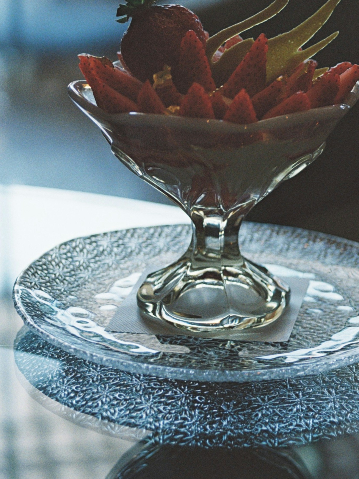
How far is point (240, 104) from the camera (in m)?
0.666
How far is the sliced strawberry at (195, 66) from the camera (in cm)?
71.0
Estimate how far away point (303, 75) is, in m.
0.731
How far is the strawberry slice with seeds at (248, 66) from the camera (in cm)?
71.7
